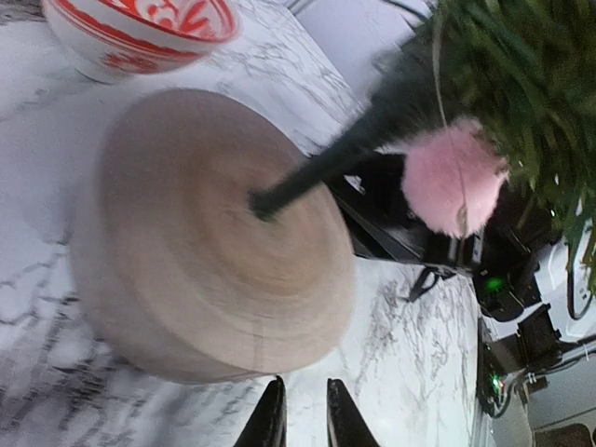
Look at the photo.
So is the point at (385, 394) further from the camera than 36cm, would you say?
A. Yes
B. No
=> B
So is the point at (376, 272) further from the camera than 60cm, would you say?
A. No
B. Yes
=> A
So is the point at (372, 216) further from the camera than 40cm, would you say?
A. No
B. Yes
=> A
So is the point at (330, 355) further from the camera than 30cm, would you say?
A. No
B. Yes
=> A
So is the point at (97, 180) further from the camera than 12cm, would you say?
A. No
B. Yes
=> A
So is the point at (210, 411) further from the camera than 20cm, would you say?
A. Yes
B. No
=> B
